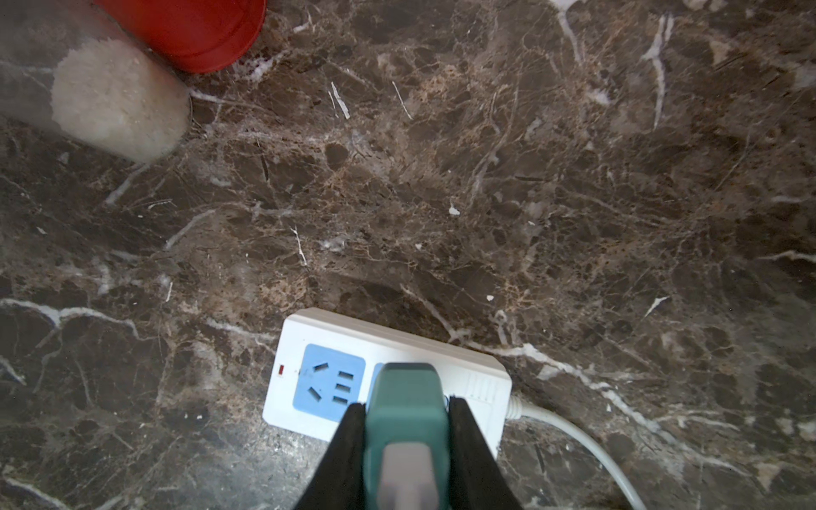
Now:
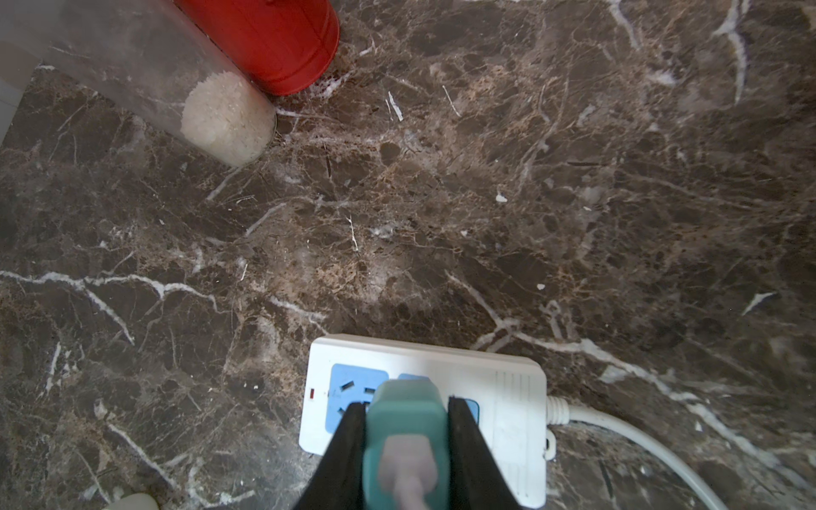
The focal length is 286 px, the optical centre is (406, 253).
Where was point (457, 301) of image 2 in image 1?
[412, 314]
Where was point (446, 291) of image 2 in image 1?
[401, 305]
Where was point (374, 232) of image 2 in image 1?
[323, 245]
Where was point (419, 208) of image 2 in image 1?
[371, 220]
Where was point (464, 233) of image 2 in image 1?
[419, 247]
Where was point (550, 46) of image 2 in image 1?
[501, 50]
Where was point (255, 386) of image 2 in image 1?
[199, 416]
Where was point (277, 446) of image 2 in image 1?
[232, 473]
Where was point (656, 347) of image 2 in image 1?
[582, 346]
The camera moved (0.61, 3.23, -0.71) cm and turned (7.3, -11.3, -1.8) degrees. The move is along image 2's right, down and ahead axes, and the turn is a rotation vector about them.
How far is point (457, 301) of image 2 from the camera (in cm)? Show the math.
Same point in image 1: (412, 314)
Lens distortion: small
With the camera's turn undone = (412, 314) rotated by (-7.3, 11.3, 1.8) degrees = (468, 357)
Parallax in y = 357 - 301 = 56 px
Pixels from centre = 357 - 253 = 104 px
Depth = (focal length * move down - pixels from centre * move ahead) / parallax = (286 * 3.23 - 104 * (-0.71)) / 56 = (923.78 - (-73.84)) / 56 = 997.62 / 56 = 17.8 cm
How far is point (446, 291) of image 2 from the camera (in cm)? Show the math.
Same point in image 1: (401, 305)
Lens distortion: small
With the camera's turn undone = (401, 305) rotated by (-7.3, 11.3, 1.8) degrees = (456, 346)
Parallax in y = 346 - 291 = 55 px
Pixels from centre = 346 - 253 = 93 px
Depth = (focal length * move down - pixels from centre * move ahead) / parallax = (286 * 3.23 - 93 * (-0.71)) / 55 = (923.78 - (-66.03)) / 55 = 989.81 / 55 = 18.0 cm
